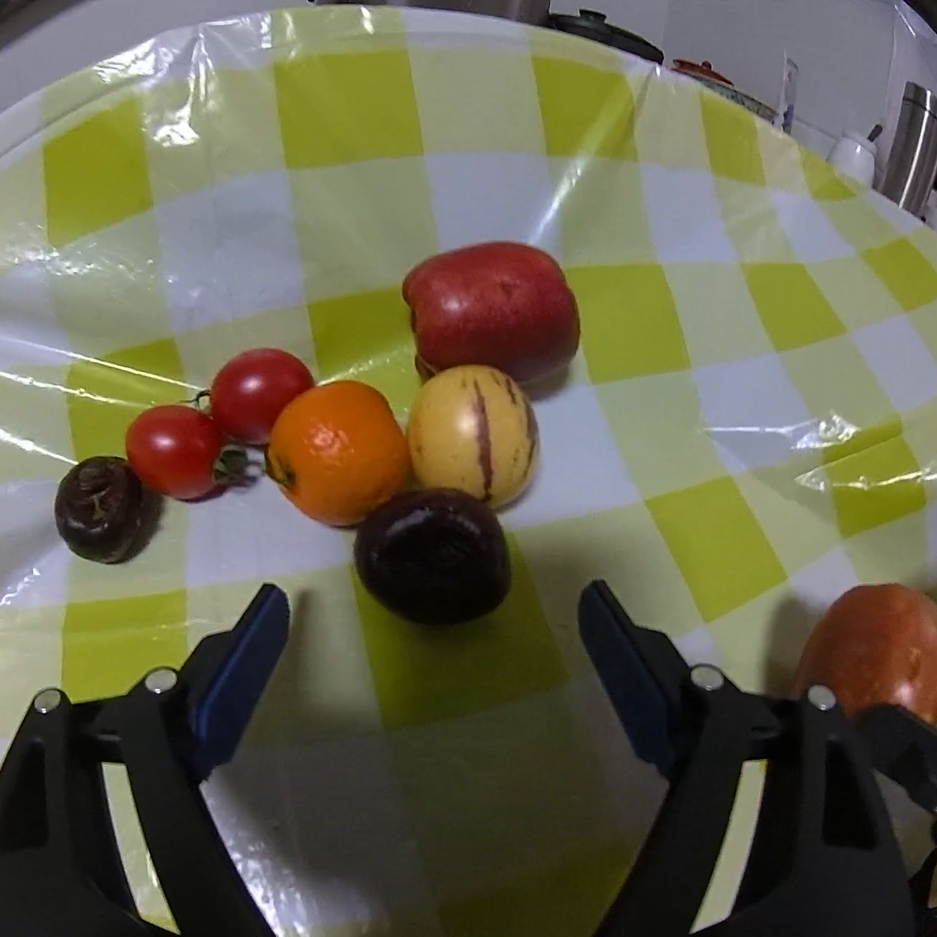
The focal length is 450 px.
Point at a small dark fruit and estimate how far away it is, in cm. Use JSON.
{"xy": [99, 508], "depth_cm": 12.1}
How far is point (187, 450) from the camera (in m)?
0.133
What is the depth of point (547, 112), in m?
0.145
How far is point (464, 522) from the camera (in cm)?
11.8
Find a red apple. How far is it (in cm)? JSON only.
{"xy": [495, 309], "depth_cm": 13.2}
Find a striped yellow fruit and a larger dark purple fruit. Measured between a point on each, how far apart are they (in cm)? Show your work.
Striped yellow fruit: at (473, 432), depth ~ 12.4 cm
Larger dark purple fruit: at (432, 555), depth ~ 11.6 cm
Difference across the image ~ 3.5 cm
Depth difference = 12.4 - 11.6 = 0.8 cm
Distance = sqrt(difference across the image**2 + depth difference**2) = sqrt(3.5**2 + 0.8**2) = 3.6 cm
